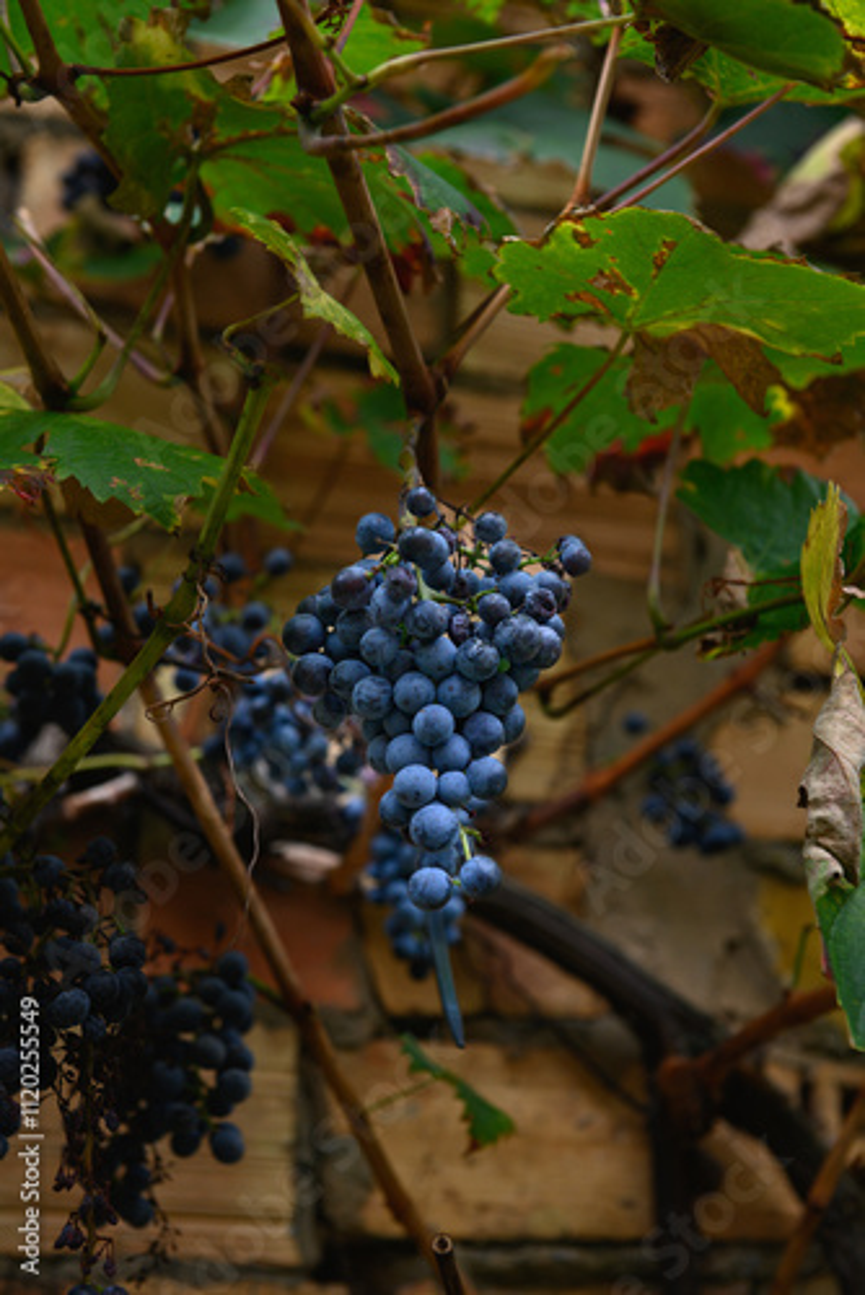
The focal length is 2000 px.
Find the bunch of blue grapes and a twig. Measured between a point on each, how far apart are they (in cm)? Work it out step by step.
Bunch of blue grapes: pixel (433, 674), depth ~ 67.0 cm
Twig: pixel (464, 53), depth ~ 64.6 cm
Gap across the image ~ 20.2 cm
Depth gap = 67.0 - 64.6 = 2.4 cm
Distance = sqrt(gap across the image**2 + depth gap**2) = sqrt(20.2**2 + 2.4**2) = 20.3 cm
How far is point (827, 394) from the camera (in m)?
0.96
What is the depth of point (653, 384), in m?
0.81
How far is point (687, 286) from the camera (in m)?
0.75
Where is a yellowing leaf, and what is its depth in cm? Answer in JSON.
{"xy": [824, 568], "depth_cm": 72.4}
